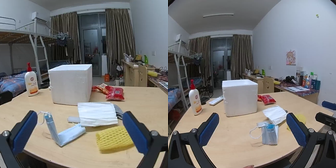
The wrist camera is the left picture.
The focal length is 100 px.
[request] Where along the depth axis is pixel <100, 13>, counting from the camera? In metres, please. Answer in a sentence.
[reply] Its depth is about 3.36 m.
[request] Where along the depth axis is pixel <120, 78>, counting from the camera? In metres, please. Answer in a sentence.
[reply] Its depth is about 2.88 m.
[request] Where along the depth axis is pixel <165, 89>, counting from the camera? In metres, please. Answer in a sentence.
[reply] Its depth is about 0.55 m.
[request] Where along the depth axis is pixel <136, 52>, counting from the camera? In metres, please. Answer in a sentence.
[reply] Its depth is about 3.18 m.
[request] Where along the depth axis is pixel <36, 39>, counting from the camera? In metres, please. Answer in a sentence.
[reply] Its depth is about 1.88 m.
